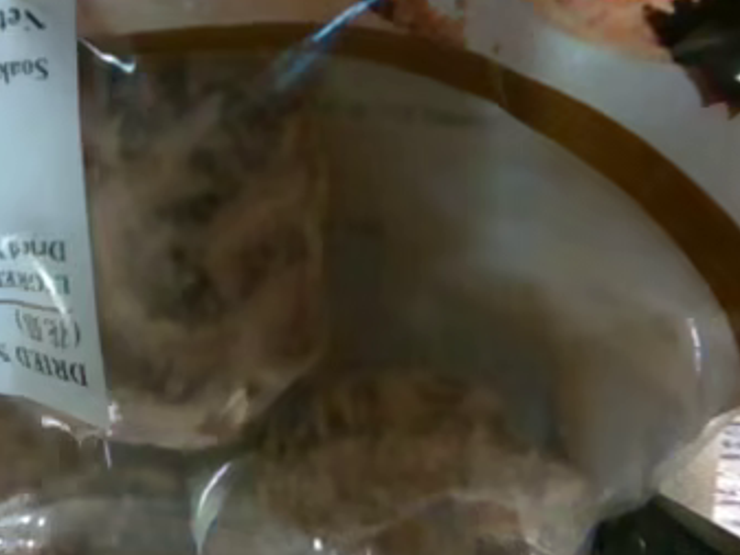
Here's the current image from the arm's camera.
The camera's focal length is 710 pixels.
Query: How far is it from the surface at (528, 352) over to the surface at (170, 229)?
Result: 1.5 in.
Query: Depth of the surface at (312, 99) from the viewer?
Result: 2.5 in.
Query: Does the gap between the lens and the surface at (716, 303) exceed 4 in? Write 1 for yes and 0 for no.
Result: 0
